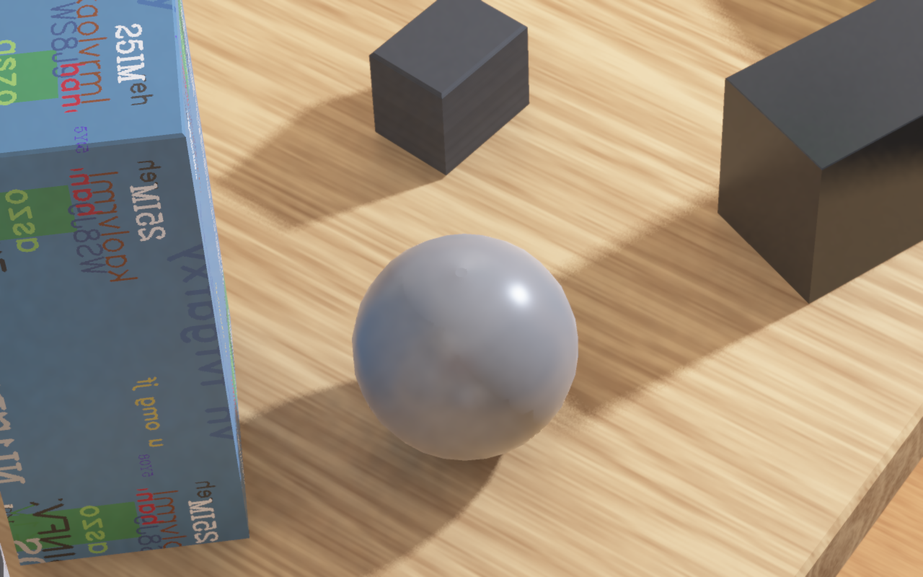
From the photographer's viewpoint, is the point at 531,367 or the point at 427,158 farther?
the point at 427,158

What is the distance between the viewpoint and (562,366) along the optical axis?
789 mm

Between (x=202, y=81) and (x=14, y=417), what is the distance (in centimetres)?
21.2

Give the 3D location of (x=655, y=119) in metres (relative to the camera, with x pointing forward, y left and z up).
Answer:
(0.910, -0.064, 0.056)

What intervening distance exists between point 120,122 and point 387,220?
21.7 cm

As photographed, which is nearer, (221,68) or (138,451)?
(138,451)

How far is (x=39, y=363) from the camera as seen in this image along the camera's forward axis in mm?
733

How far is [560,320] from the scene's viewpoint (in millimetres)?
789

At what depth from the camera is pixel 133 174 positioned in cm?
68.2

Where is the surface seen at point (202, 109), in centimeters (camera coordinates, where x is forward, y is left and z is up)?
(92.1, 8.7, 6.0)

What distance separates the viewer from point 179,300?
0.720 meters

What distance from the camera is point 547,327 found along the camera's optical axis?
78.3 cm

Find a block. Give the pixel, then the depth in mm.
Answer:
[450, 81], 872 mm

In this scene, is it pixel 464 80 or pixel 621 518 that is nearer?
pixel 621 518

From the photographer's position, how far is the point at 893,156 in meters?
0.827

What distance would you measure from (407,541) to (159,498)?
0.074 meters

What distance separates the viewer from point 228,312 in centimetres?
84.4

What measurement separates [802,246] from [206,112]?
211 mm
